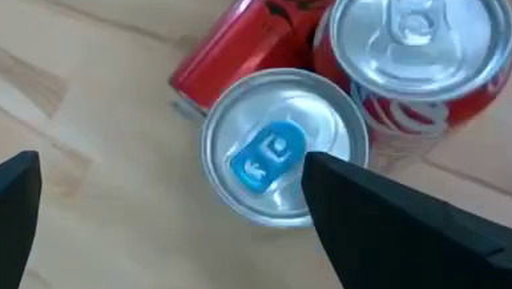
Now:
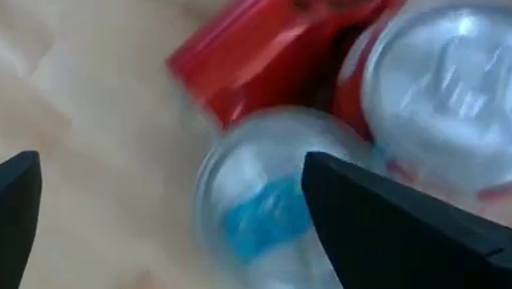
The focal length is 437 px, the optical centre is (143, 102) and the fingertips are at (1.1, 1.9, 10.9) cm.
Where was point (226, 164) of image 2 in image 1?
[222, 131]
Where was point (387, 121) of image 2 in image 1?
[355, 68]
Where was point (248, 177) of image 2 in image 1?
[243, 132]
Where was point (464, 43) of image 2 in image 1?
out of view
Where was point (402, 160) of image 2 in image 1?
[374, 99]
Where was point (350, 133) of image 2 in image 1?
[328, 84]
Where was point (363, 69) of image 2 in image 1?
[329, 29]
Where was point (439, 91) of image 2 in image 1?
[393, 36]
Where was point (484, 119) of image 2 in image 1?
[433, 52]
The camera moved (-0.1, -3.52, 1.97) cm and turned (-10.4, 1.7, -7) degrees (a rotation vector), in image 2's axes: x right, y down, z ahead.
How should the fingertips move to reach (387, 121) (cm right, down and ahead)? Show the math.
Same point in image 1: (355, 68)
Lens distortion: small
With the camera's turn undone = (355, 68) rotated by (10.4, -1.7, 7) degrees = (352, 13)
Parallax in y = 13 − 121 = -108 px
Pixels from centre = 13 − 102 = -89 px
Depth = (focal length × move down − pixels from centre × move ahead) / parallax = (437 × (-3.52) − (-89) × 1.97) / (-108) = (-1538.24 − (-175.33)) / (-108) = -1362.91 / (-108) = 12.6 cm
Right of the camera = (x − centre x) × depth / focal length = (387 − 143) × 12.6 / 437 = 7.0 cm
Down from the camera = (y − centre y) × depth / focal length = (121 − 102) × 12.6 / 437 = 0.5 cm
From the fingertips = (right, down, depth) − fingertips = (7.0, 0.5, 12.6) − (1.1, 1.9, 10.9) = (5.9, -1.4, 1.7) cm
If I closed now, would that point be between the fingertips? no
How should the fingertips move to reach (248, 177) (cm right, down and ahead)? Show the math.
Same point in image 1: (243, 132)
Lens distortion: small
With the camera's turn undone = (243, 132) rotated by (10.4, -1.7, 7) degrees = (230, 64)
Parallax in y = 64 − 177 = -113 px
Pixels from centre = 64 − 102 = -38 px
Depth = (focal length × move down − pixels from centre × move ahead) / parallax = (437 × (-3.52) − (-38) × 1.97) / (-113) = (-1538.24 − (-74.86)) / (-113) = -1463.38 / (-113) = 13.0 cm
Right of the camera = (x − centre x) × depth / focal length = (248 − 143) × 13.0 / 437 = 3.1 cm
Down from the camera = (y − centre y) × depth / focal length = (177 − 102) × 13.0 / 437 = 2.2 cm
From the fingertips = (right, down, depth) − fingertips = (3.1, 2.2, 13.0) − (1.1, 1.9, 10.9) = (2.0, 0.3, 2.1) cm
If I closed now, would that point be between the fingertips? no
